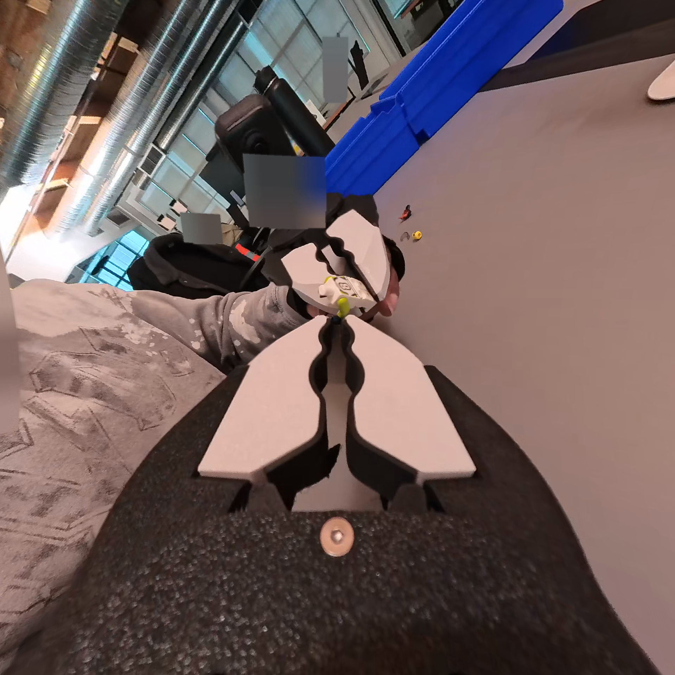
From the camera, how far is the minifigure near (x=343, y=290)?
13.4 centimeters.
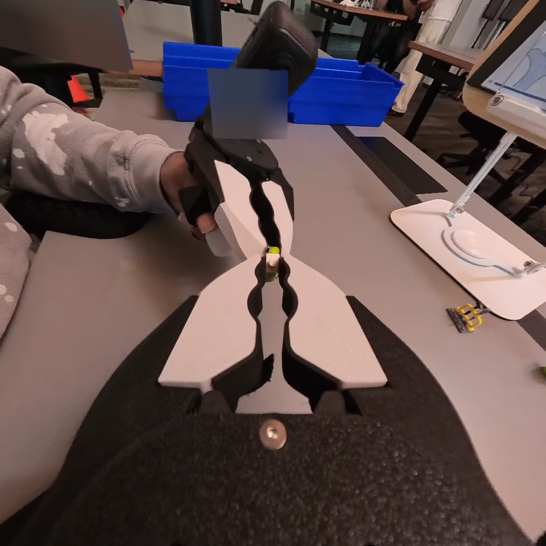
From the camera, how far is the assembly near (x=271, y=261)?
13.7 centimeters.
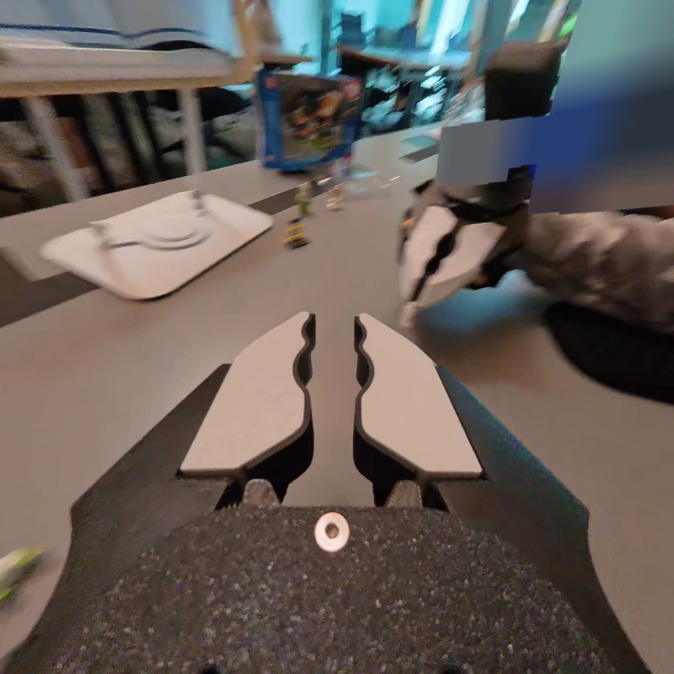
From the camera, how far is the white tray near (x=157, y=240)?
34.2 centimeters.
